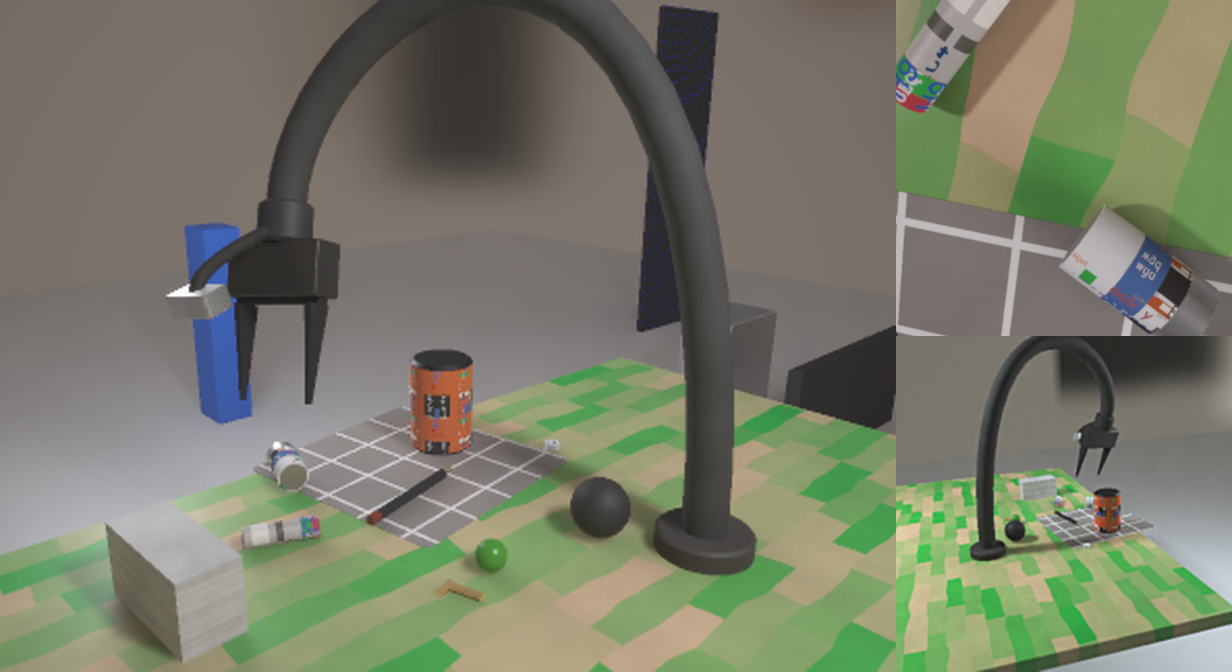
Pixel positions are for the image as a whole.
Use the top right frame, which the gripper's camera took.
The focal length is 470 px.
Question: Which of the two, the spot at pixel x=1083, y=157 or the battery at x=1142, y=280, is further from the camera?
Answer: the spot at pixel x=1083, y=157

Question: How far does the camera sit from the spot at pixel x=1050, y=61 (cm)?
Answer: around 20.6 cm

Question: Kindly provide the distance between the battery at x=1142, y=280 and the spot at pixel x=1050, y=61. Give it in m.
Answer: around 0.101 m

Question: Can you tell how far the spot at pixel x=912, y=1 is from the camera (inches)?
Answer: around 8.4 in

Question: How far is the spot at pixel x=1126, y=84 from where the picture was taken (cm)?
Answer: around 20.0 cm

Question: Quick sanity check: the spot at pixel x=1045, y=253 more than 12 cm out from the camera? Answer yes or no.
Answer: yes

